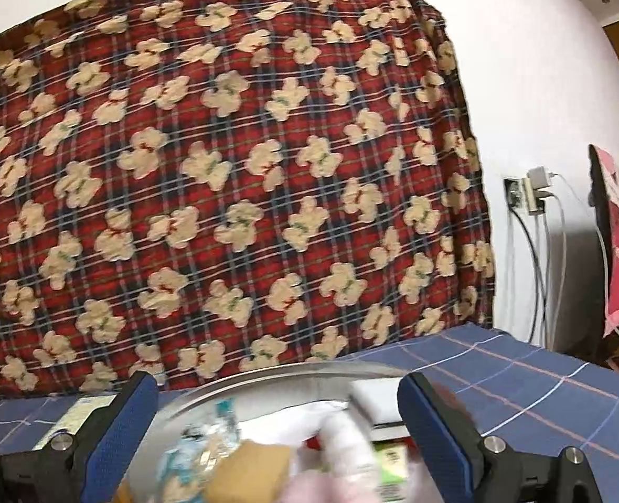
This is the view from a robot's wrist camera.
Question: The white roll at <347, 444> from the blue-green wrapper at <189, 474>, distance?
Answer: ~113 mm

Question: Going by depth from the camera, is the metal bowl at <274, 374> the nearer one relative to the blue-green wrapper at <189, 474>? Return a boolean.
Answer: false

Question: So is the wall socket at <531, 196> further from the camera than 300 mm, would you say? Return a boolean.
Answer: true

